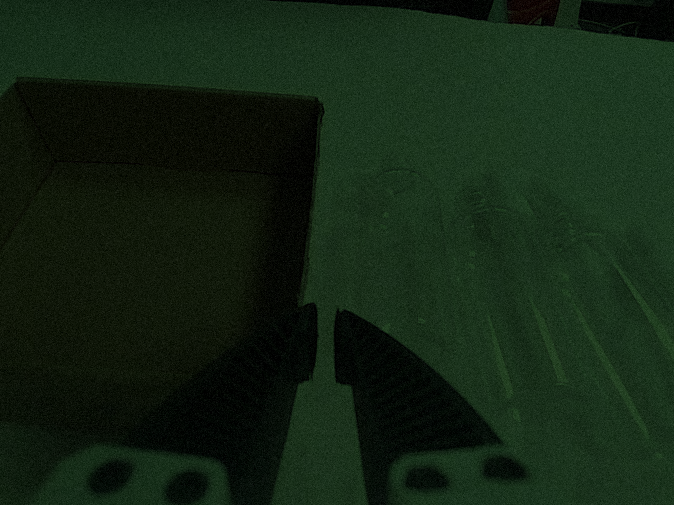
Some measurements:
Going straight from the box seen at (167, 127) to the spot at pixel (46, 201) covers 8cm.
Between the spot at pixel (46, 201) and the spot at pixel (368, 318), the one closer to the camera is the spot at pixel (368, 318).
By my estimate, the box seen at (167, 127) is 25cm from the camera.
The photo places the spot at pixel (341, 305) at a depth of 23cm.
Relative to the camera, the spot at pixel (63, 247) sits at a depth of 24cm.
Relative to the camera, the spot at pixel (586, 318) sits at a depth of 22cm.
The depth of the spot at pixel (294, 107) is 23cm.
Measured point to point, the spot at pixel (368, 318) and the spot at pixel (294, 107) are 11cm apart.
